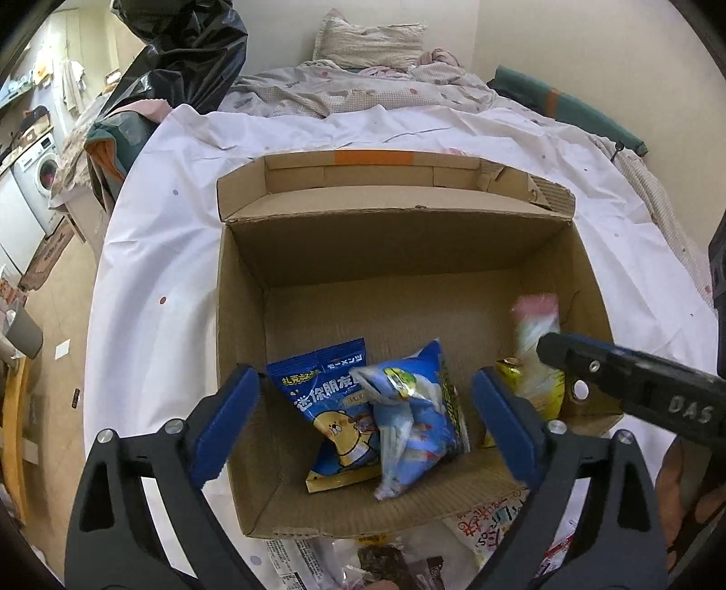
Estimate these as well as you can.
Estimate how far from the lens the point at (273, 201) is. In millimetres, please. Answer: 208 mm
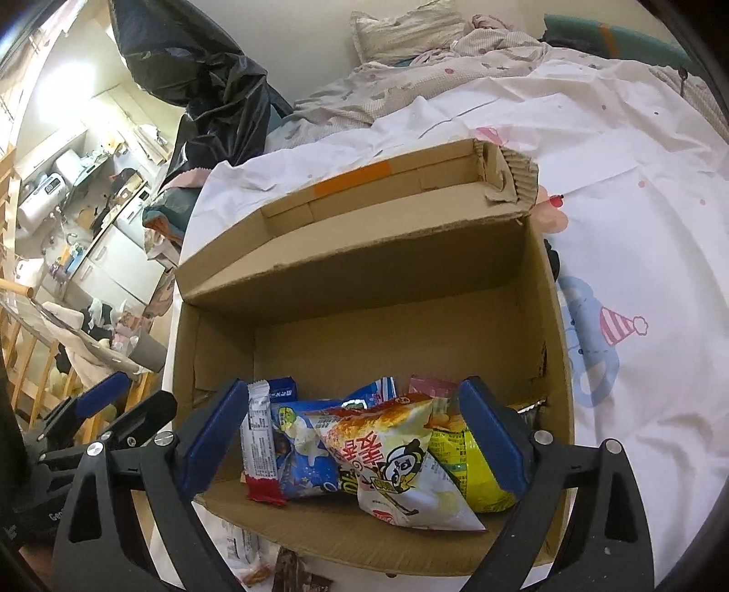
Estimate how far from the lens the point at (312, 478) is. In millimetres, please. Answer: 174 mm
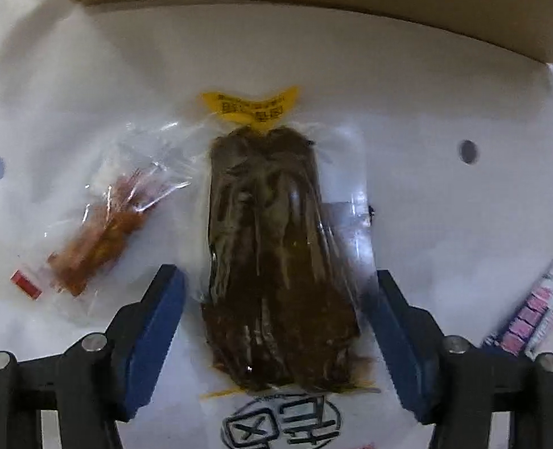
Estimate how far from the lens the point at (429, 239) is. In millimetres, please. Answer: 131 mm
